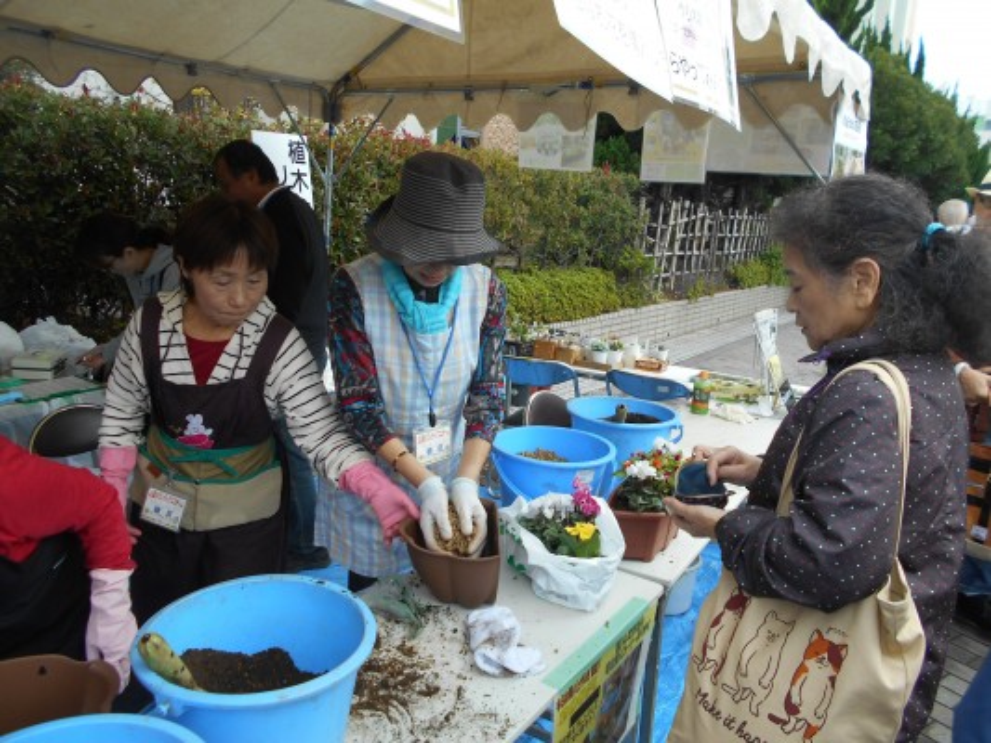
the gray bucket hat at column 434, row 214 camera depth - 2.0 meters.
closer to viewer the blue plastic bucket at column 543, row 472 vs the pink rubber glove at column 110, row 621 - The pink rubber glove.
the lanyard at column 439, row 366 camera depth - 2.1 meters.
